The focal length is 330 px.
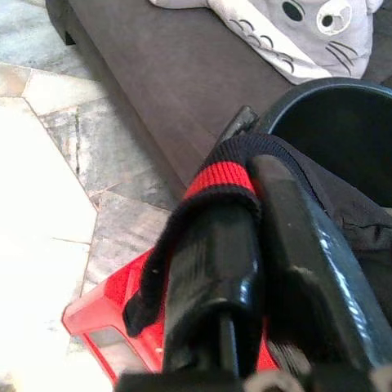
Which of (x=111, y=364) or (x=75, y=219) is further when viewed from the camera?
(x=75, y=219)

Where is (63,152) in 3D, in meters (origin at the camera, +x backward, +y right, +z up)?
(-0.943, -0.371, 0.123)

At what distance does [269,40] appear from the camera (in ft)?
2.12

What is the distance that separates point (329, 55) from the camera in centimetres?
62.4

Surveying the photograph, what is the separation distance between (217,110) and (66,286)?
53.7 cm

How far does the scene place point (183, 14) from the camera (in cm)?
68.2

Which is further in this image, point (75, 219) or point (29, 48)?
point (29, 48)

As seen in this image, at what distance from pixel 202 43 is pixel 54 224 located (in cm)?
56.3

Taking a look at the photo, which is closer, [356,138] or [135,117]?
[356,138]

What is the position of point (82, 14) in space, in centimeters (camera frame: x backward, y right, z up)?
(-80.0, -27.5, 43.9)

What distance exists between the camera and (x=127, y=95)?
0.80 metres

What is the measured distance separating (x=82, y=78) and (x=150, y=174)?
15.59 inches

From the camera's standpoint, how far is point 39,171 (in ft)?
2.94

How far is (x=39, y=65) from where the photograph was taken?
1.04m

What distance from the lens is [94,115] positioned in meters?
1.03

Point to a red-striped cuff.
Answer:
(219, 182)

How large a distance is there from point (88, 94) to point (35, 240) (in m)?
0.50

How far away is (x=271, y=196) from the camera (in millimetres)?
71
